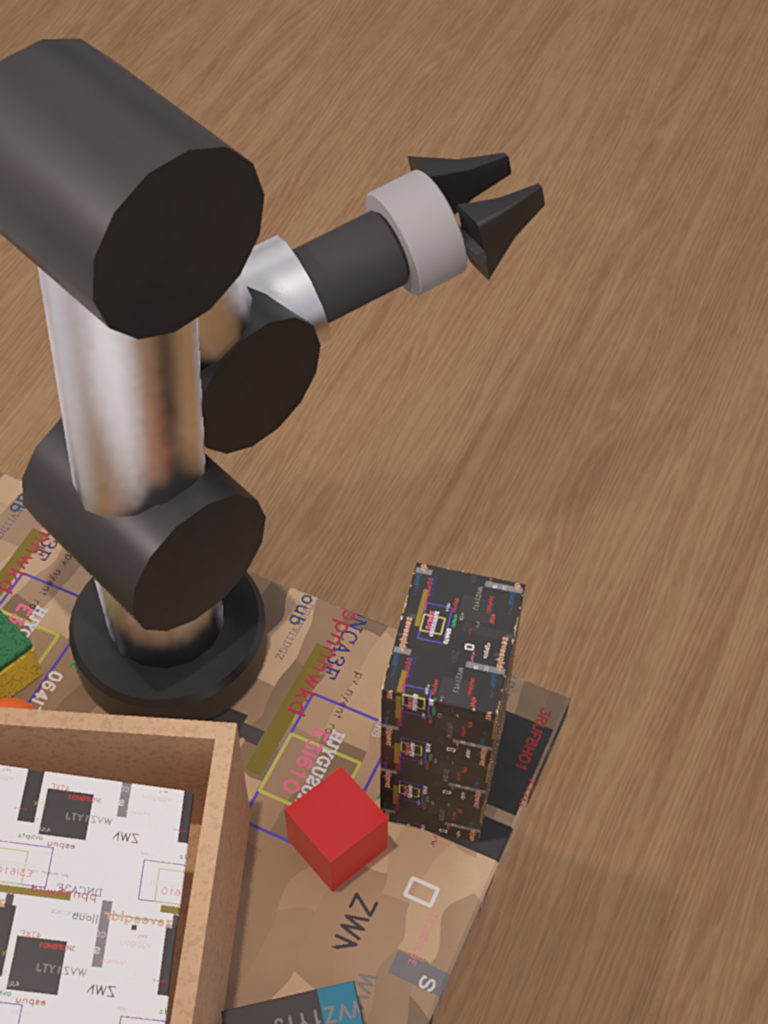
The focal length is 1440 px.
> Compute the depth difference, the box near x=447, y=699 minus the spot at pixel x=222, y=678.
Approximately -156 millimetres
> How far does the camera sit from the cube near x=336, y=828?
Approximately 855 millimetres
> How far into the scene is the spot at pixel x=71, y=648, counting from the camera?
Approximately 943 millimetres
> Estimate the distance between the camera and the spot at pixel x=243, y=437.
Approximately 900 millimetres
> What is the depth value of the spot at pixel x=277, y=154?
Approximately 2217 millimetres
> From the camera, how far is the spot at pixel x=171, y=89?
Approximately 2310 millimetres
